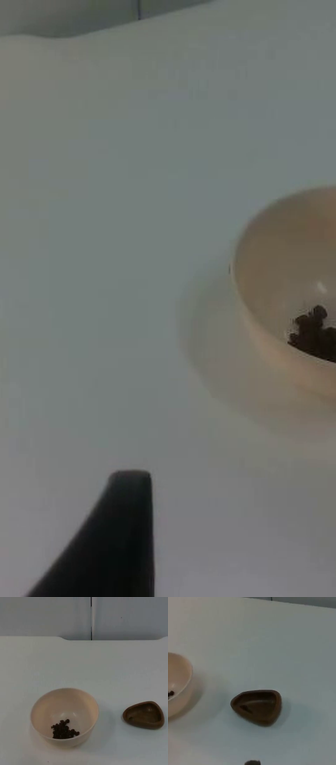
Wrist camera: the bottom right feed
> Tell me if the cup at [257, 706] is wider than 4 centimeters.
yep
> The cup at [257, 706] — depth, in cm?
49.7
